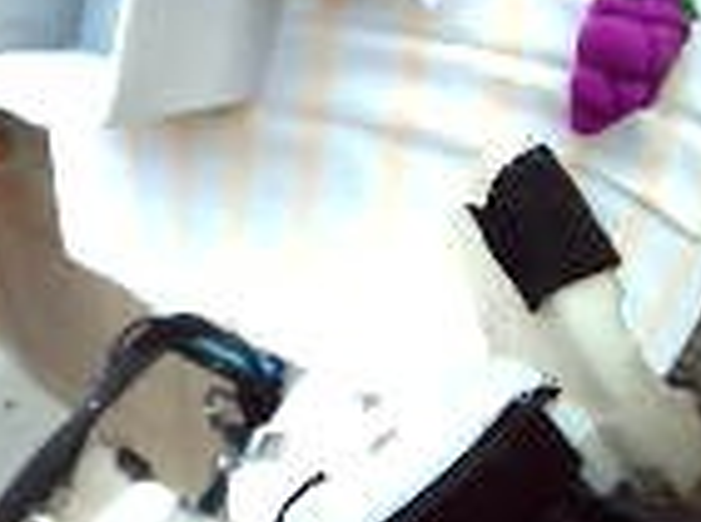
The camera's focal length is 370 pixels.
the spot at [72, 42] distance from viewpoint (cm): 27.0
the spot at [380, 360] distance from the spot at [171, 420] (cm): 219.4
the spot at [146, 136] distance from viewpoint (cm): 32.7
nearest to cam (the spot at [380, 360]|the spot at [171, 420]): spot at [380, 360]
